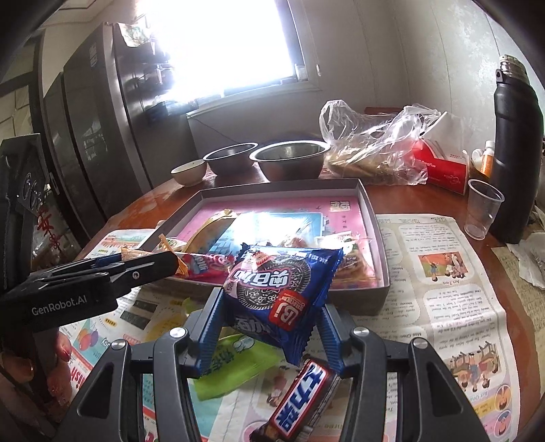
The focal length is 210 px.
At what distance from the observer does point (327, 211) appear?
0.305 metres

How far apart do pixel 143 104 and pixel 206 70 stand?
0.604 m

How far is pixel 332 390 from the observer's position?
0.356 feet

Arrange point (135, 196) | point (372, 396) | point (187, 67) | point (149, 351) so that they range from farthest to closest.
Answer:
point (187, 67) > point (135, 196) > point (149, 351) > point (372, 396)

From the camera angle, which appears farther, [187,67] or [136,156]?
[187,67]

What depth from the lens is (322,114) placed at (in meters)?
0.323

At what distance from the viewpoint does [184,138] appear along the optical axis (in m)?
1.197

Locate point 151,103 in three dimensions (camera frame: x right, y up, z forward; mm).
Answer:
(-641, 727, 818)

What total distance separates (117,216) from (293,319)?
0.674 metres

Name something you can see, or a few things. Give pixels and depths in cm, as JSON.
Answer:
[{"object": "blue cookie packet", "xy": [282, 292], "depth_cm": 10.2}]

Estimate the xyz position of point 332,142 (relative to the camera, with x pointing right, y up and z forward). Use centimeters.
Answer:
(12.9, 19.8, 38.7)

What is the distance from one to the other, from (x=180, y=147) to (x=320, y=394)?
4.600 feet

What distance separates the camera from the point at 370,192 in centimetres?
35.3

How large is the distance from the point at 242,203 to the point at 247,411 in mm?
324

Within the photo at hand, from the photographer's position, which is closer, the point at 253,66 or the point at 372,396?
the point at 372,396

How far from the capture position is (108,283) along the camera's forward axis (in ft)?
0.255

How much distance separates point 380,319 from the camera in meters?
0.159

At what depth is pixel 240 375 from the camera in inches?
5.55
